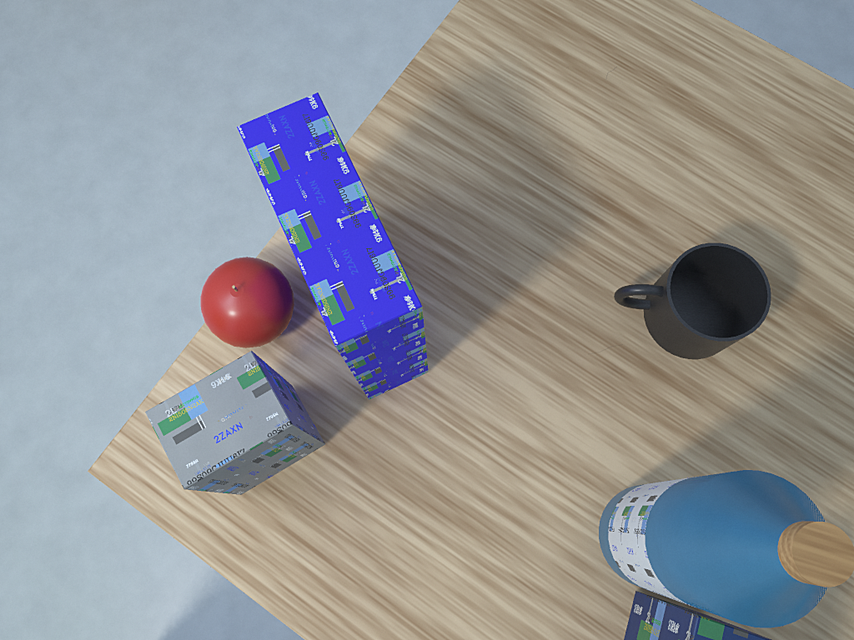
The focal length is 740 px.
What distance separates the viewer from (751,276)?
25.72 inches

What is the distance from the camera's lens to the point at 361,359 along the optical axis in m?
0.533

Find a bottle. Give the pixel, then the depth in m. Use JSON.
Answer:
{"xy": [727, 545], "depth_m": 0.403}

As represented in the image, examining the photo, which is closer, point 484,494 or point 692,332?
point 692,332

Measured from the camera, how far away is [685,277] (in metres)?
0.711

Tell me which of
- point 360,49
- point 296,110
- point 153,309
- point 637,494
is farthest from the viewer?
point 360,49

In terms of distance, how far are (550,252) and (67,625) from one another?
117.5cm

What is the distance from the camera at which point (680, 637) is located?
507mm

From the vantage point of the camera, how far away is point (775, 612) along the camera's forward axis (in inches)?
15.86

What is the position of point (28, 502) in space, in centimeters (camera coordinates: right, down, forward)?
(-75.5, 34.7, 140.8)

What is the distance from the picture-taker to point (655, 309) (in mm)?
668

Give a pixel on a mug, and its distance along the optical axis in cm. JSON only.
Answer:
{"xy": [704, 300], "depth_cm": 70.5}

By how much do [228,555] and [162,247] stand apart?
40.00 inches

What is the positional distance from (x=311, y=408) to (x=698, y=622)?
369mm

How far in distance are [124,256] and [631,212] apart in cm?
114.8

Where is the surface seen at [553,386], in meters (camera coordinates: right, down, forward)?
(0.118, 0.062, 0.691)

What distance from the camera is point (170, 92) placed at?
1625mm

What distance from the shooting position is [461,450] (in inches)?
26.68

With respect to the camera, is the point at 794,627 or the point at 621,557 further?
the point at 794,627
